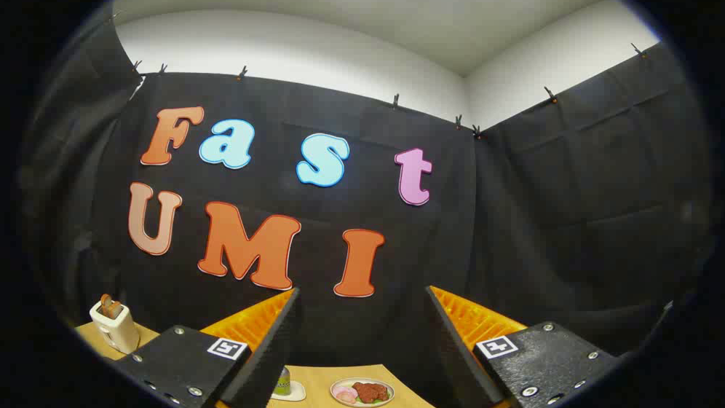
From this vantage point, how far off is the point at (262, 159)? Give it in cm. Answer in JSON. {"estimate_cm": 81.3}
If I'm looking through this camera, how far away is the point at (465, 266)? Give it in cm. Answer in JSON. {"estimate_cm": 92.0}
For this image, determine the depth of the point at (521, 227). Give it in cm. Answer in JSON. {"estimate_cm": 71.7}
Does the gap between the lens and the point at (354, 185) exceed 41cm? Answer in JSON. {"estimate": true}
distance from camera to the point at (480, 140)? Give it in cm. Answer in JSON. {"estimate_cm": 101.2}
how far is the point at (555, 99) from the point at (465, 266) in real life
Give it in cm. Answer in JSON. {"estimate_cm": 86.9}
